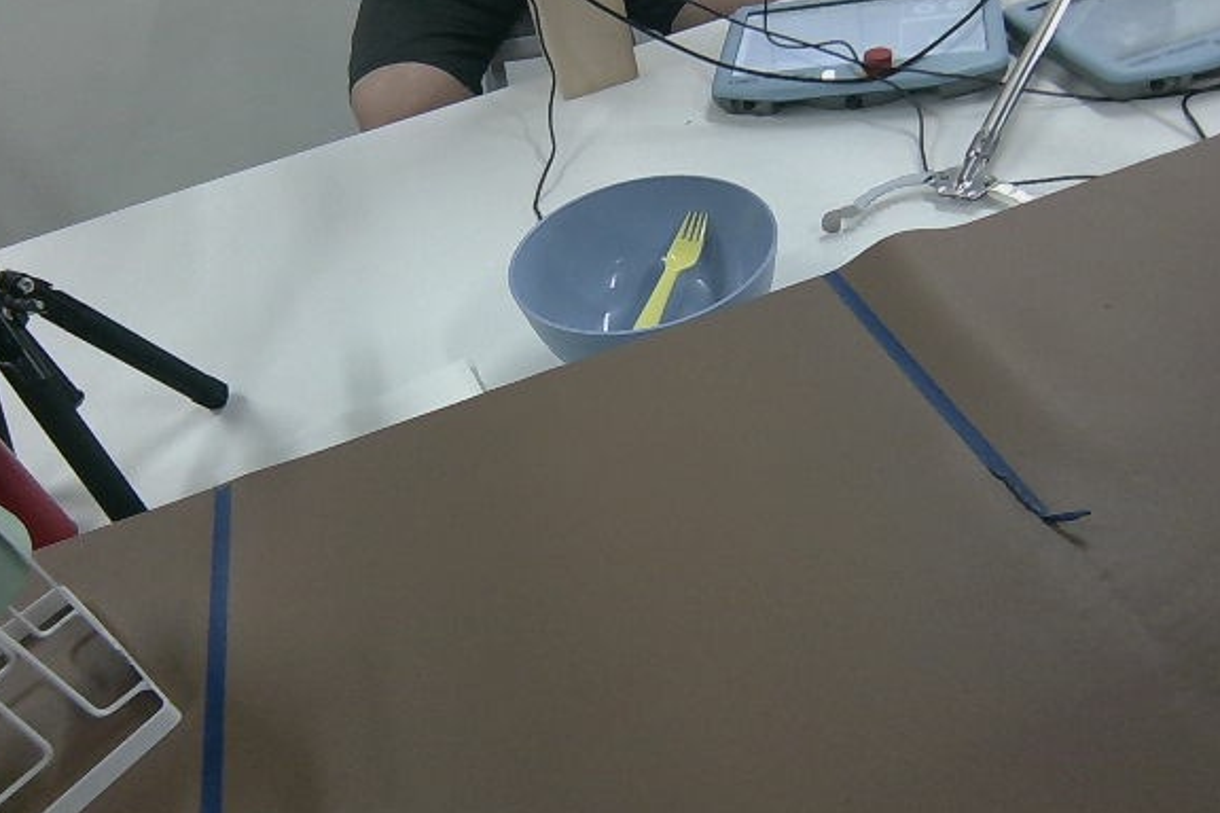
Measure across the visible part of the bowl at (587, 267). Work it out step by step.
True size ~ 19.5 cm
Edge pixels: (516, 299), (770, 212)
Size in pixels = sqrt((770 - 516)**2 + (299 - 212)**2) = 268 px
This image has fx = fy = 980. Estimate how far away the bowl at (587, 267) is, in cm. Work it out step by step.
Depth = focal length * true size / size in pixels = 980 * 19.5 / 268 = 71.3 cm
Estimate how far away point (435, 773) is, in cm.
42.8
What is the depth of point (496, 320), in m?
0.84
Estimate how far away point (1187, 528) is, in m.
0.45
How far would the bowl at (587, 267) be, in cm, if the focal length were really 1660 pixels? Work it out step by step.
Depth = focal length * true size / size in pixels = 1660 * 19.5 / 268 = 120.8 cm
